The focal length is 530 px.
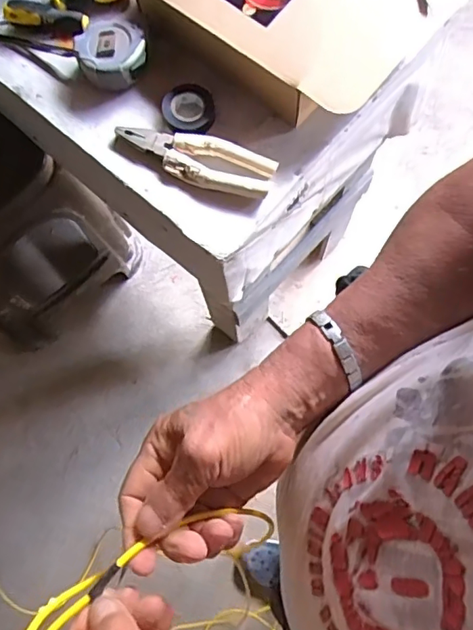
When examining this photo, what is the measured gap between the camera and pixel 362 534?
0.26 metres

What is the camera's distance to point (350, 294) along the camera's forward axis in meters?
0.33

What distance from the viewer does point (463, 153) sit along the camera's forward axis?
5.033ft

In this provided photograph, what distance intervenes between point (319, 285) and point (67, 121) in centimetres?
77.3

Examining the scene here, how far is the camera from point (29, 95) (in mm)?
693

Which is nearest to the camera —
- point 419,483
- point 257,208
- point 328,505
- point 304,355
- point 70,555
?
point 419,483

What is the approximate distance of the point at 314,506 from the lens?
0.29m

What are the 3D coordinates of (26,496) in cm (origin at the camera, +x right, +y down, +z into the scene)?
(-49.8, 43.1, 125.1)

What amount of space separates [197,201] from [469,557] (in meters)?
0.51

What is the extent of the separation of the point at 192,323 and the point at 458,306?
103.4 cm

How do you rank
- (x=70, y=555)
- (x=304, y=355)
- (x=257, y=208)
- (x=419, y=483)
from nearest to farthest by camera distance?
(x=419, y=483)
(x=304, y=355)
(x=257, y=208)
(x=70, y=555)

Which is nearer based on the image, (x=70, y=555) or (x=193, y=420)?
(x=193, y=420)

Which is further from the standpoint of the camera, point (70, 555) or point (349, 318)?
point (70, 555)

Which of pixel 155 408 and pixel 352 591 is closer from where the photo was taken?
pixel 352 591

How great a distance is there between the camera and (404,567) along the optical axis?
238mm

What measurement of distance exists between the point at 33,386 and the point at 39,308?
238 mm

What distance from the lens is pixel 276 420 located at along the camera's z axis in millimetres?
311

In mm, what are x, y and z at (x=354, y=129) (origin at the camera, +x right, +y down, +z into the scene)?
(155, -243, 686)

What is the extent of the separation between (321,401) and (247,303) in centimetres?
64.0

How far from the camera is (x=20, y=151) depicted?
97.4 centimetres

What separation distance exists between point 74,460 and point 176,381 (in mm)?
310

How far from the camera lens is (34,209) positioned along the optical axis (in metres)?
1.02

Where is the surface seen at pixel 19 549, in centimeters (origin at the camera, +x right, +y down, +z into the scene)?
(-49.7, 53.8, 121.1)
